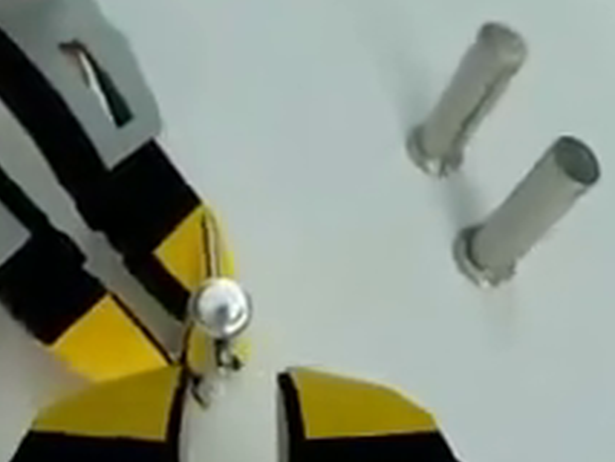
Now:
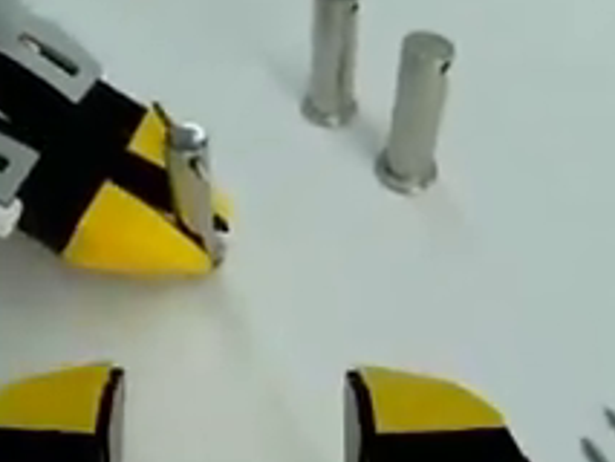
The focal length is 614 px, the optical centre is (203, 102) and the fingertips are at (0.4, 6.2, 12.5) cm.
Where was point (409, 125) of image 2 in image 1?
[514, 223]
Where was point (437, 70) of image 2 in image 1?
[571, 186]
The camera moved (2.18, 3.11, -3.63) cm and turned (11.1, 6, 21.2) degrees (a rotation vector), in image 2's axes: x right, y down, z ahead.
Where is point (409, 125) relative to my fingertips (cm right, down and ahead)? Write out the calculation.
Same point in image 1: (514, 223)
Lens distortion: significant, but it mostly cancels in the depth
Corrected for the turn = (514, 223) rotated by (-11.1, -6, -21.2) degrees = (492, 230)
Disparity in y = 230 − 125 = 105 px
Pixels from centre = 230 − 102 = 128 px
Depth = (focal length × move down − pixels from centre × move ahead) / disparity = (614 × 3.11 − 128 × (-3.63)) / 105 = (1909.54 − (-464.64)) / 105 = 2374.18 / 105 = 22.6 cm
Right of the camera ≈ 7.9 cm
Down from the camera ≈ 0.9 cm
From the fingertips = (right, down, depth) − fingertips = (7.9, 0.9, 22.6) − (0.4, 6.2, 12.5) = (7.5, -5.3, 10.1) cm
Between the fingers? no
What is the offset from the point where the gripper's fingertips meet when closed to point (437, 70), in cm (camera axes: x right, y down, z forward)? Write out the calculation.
Same point in image 1: (571, 186)
Lens distortion: significant, but it mostly cancels in the depth
Corrected for the turn = (571, 186) rotated by (-11.1, -6, -21.2) degrees = (523, 175)
Disparity in y = 175 − 70 = 105 px
Pixels from centre = 175 − 102 = 73 px
Depth = (focal length × move down − pixels from centre × move ahead) / disparity = (614 × 3.11 − 73 × (-3.63)) / 105 = (1909.54 − (-264.99)) / 105 = 2174.53 / 105 = 20.7 cm
Right of the camera ≈ 8.4 cm
Down from the camera ≈ -1.1 cm
From the fingertips = (right, down, depth) − fingertips = (8.4, -1.1, 20.7) − (0.4, 6.2, 12.5) = (8.0, -7.3, 8.2) cm
Between the fingers? no
